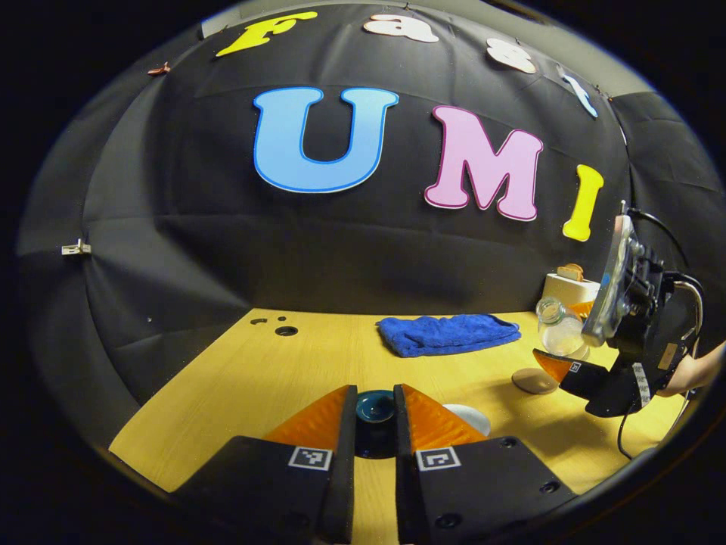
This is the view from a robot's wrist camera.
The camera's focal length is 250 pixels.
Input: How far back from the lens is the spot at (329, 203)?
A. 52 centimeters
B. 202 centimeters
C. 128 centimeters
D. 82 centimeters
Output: A
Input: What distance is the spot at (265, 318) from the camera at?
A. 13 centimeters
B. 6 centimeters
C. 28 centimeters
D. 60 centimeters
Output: D
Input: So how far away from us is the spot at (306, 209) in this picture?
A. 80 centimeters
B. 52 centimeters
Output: B
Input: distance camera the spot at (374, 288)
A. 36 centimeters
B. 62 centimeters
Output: B
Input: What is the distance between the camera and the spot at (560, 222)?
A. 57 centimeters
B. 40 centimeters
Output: A
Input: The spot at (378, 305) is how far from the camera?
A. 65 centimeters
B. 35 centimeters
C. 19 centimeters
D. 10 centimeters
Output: A
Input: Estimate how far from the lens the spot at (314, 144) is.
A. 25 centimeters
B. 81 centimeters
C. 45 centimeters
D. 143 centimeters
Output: C
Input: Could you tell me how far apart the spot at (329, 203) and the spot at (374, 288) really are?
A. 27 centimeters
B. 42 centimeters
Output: A
